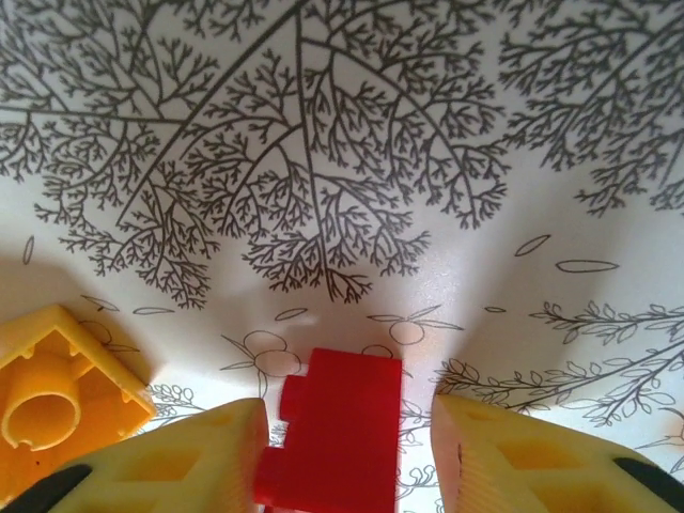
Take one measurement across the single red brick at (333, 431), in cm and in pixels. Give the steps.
Real span ≈ 2.0 cm
Edges: (286, 428), (399, 436)
Apparent span = √((399 - 286)² + (436 - 428)²) = 113 px
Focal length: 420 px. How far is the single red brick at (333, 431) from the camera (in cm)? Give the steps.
Depth = focal length · real span / apparent span = 420 · 2.0 / 113 = 7.4 cm
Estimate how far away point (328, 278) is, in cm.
7.6
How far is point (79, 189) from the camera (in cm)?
7.3
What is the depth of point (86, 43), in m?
0.058
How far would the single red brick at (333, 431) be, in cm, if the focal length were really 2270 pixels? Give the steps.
Depth = focal length · real span / apparent span = 2270 · 2.0 / 113 = 40.2 cm
